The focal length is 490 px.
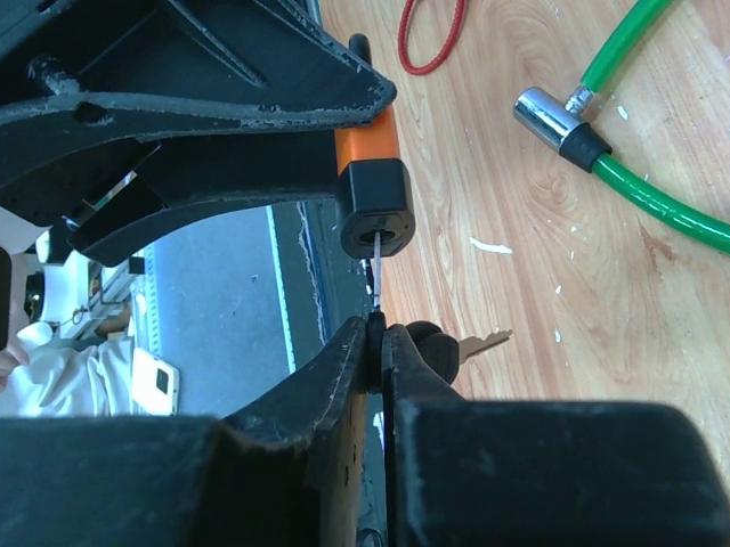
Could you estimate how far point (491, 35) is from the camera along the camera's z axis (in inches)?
12.46

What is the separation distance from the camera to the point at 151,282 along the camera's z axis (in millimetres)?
781

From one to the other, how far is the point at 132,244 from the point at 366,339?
113mm

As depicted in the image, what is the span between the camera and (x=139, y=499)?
0.033m

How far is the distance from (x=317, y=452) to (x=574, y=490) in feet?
0.161

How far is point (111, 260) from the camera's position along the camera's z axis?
19.9 cm

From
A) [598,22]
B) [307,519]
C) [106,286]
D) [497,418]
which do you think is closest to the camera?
[497,418]

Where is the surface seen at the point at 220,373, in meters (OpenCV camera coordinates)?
(-0.167, 0.117, 0.583)

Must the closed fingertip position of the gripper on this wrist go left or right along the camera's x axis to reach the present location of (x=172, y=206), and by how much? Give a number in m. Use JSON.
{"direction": "left", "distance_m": 0.075}

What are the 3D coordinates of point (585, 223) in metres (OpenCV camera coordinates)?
(0.121, -0.027, 0.261)

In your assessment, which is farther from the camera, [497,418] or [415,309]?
[415,309]

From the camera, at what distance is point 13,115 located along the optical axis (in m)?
0.126

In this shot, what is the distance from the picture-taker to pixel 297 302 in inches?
18.41

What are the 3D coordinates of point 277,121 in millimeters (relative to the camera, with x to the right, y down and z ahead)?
(-24, -43, 139)

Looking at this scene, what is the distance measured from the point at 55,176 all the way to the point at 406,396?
0.146 meters

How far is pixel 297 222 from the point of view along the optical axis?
0.474 metres

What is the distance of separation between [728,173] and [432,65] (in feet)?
0.687

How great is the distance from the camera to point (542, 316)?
278 mm

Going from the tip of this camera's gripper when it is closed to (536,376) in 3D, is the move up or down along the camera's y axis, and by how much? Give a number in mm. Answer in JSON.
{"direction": "down", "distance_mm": 43}

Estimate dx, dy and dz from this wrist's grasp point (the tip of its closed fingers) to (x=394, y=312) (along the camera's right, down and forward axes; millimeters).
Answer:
(19, 13, 223)

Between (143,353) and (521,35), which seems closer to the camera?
(521,35)

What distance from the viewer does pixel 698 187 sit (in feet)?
0.722

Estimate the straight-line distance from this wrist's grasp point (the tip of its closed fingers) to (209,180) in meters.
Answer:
0.089

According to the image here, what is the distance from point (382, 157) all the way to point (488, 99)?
20.7 centimetres

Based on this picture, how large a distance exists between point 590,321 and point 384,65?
261 mm

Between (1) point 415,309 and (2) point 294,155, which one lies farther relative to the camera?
(1) point 415,309

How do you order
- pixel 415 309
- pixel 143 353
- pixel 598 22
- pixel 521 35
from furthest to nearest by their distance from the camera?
1. pixel 143 353
2. pixel 415 309
3. pixel 521 35
4. pixel 598 22
